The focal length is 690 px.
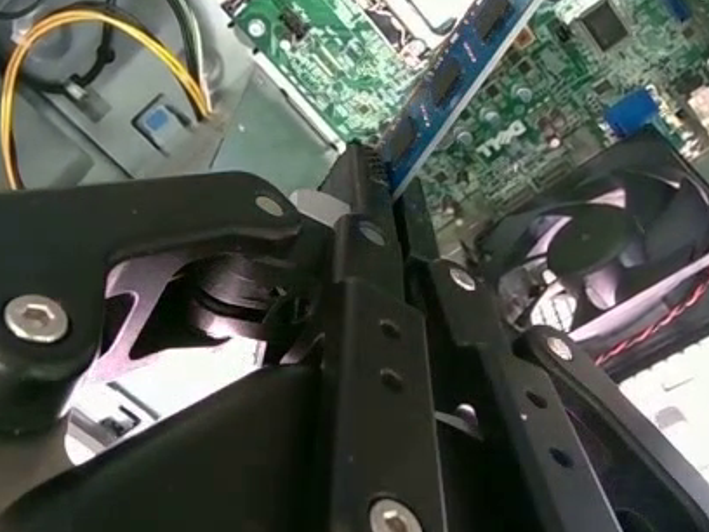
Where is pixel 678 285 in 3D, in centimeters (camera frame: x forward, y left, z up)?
(23.1, -10.6, -0.6)

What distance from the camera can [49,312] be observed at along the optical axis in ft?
0.245

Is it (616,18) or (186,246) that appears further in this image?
(616,18)

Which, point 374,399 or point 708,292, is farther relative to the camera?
point 708,292

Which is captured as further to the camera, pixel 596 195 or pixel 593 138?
pixel 593 138

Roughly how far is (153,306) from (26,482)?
43 mm

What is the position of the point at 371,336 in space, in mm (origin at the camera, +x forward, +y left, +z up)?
(93, -2, -9)

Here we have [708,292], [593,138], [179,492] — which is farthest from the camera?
[593,138]

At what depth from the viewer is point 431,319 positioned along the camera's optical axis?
0.116 meters

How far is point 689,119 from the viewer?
12.83 inches

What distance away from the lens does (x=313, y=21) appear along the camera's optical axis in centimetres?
32.2

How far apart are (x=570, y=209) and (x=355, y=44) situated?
0.417 ft

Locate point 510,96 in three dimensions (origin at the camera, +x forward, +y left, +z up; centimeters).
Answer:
(34.2, -7.7, 8.4)

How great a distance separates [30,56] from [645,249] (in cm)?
30.3

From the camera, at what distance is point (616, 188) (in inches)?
11.33

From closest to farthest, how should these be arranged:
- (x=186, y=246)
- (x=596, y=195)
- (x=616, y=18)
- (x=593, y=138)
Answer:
1. (x=186, y=246)
2. (x=596, y=195)
3. (x=616, y=18)
4. (x=593, y=138)

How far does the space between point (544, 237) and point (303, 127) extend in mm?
135

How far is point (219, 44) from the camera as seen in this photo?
1.107 ft

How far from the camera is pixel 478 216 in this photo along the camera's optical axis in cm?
37.9

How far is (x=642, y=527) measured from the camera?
0.331ft

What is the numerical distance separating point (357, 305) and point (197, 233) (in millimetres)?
25

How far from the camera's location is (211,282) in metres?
0.112

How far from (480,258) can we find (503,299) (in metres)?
0.031
